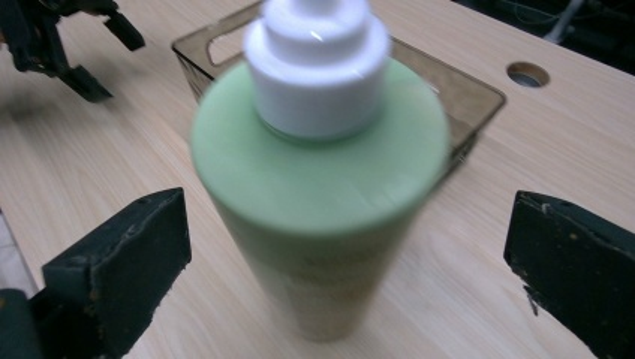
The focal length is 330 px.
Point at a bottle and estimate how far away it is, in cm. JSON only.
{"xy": [321, 130], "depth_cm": 8.4}
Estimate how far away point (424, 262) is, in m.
0.260
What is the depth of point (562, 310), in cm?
7.2
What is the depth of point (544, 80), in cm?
39.4
